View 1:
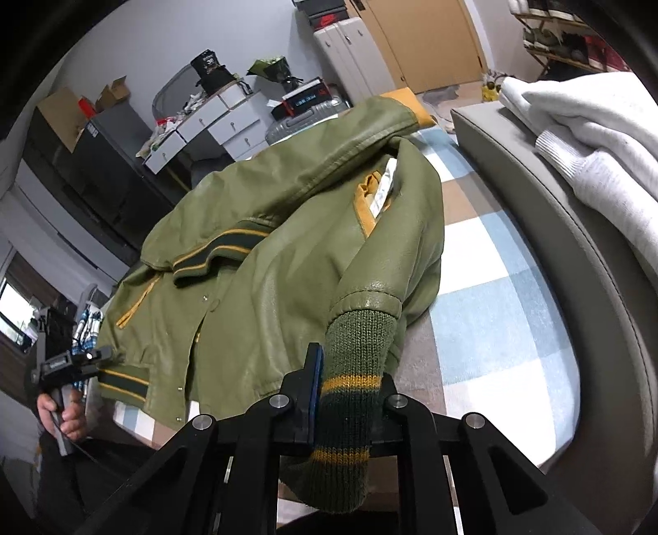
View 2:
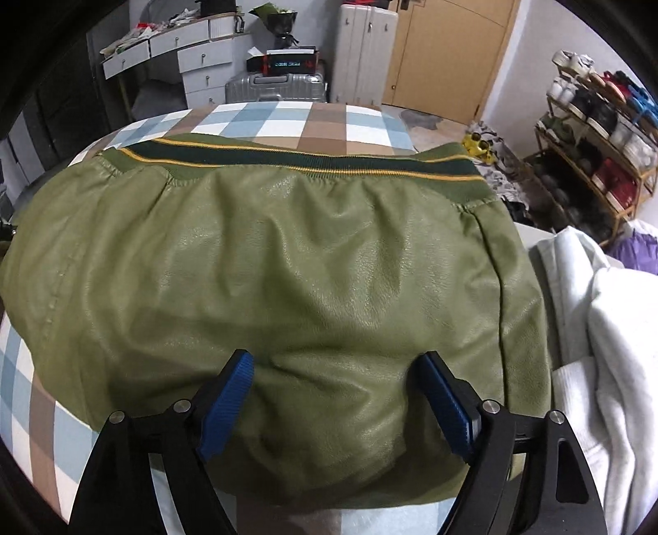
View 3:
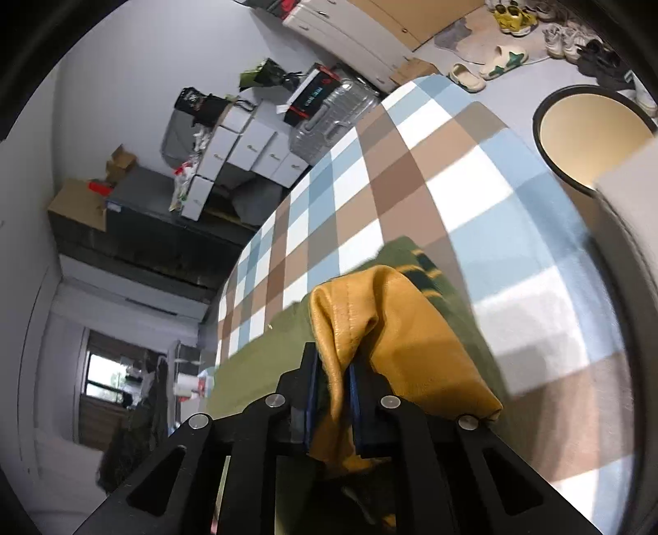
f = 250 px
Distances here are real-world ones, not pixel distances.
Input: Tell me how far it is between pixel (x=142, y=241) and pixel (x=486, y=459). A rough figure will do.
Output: 234 cm
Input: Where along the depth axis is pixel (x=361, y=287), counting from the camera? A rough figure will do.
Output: 13 cm
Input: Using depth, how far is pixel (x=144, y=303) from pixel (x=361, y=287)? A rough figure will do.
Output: 328 cm
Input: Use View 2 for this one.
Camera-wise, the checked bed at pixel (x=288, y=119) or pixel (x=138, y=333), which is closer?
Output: pixel (x=138, y=333)
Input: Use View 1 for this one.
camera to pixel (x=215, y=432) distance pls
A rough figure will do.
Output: 6 cm
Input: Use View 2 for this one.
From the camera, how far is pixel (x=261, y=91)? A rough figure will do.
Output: 84 cm
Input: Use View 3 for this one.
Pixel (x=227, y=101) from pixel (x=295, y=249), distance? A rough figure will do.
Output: 130 cm
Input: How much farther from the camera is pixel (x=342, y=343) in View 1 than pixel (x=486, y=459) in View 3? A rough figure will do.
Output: 4 cm
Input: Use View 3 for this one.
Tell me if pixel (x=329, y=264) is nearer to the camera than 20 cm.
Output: nope
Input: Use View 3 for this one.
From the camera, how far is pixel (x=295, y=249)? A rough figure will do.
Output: 38 cm
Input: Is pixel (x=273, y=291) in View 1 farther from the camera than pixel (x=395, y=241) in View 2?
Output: yep
